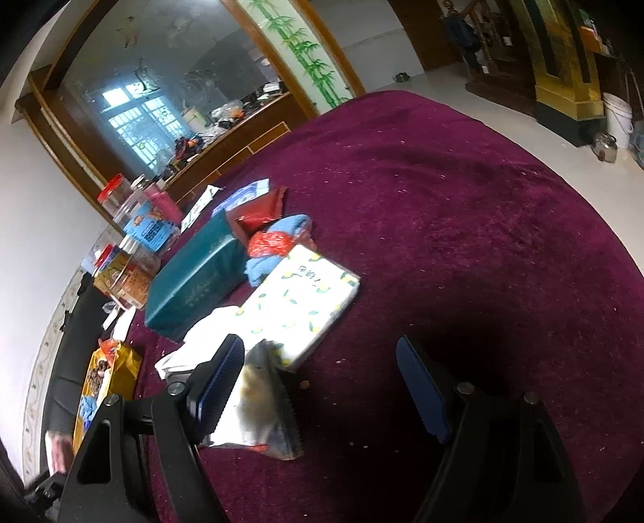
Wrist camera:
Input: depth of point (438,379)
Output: 7.4 centimeters
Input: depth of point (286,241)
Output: 21.0 centimeters
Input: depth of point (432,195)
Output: 18.7 centimeters
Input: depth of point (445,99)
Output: 200.8 centimeters
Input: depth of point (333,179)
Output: 29.2 centimeters
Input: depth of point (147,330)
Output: 32.1 centimeters
